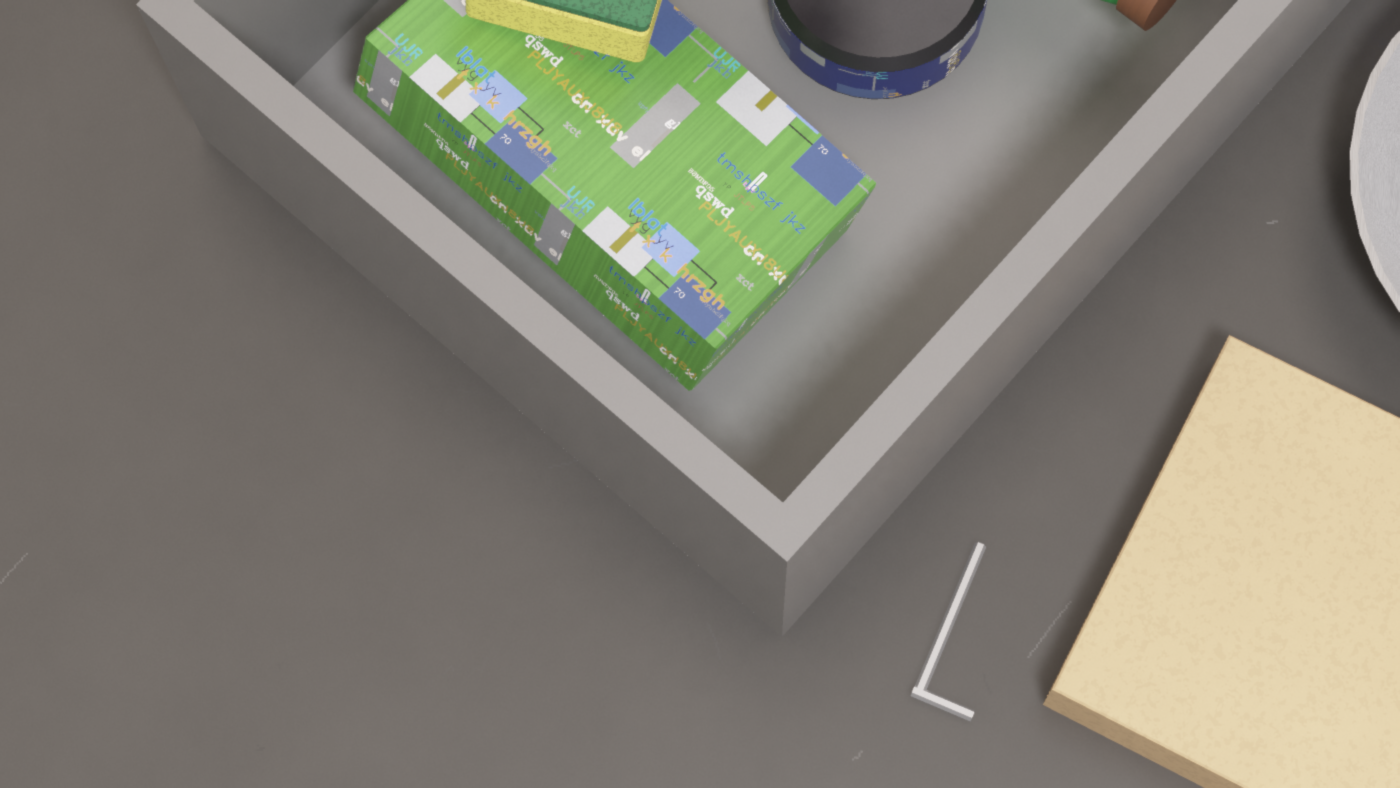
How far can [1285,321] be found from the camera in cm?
104.7

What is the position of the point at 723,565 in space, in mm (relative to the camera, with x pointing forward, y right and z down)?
(987, 8, 61)

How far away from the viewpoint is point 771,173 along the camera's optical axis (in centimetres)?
101.0

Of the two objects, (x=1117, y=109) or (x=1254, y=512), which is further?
(x=1117, y=109)

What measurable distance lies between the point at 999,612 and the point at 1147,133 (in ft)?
0.622

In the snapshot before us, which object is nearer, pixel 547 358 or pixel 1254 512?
pixel 547 358

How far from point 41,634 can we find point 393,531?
134 millimetres

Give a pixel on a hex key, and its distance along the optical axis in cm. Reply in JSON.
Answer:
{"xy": [943, 638], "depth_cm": 101.0}

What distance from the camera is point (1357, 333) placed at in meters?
1.046

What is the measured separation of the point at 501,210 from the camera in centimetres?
101.5

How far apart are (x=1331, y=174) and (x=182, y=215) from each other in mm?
443

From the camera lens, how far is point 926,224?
1.058 metres

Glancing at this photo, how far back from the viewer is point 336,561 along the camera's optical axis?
102.6 cm

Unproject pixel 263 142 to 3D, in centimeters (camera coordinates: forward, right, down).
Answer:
(99.1, -15.6, -9.0)

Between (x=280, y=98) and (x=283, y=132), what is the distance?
0.47 inches

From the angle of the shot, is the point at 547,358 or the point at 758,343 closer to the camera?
the point at 547,358

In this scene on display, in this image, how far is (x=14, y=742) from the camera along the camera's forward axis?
100.8cm

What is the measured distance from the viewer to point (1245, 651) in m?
0.979
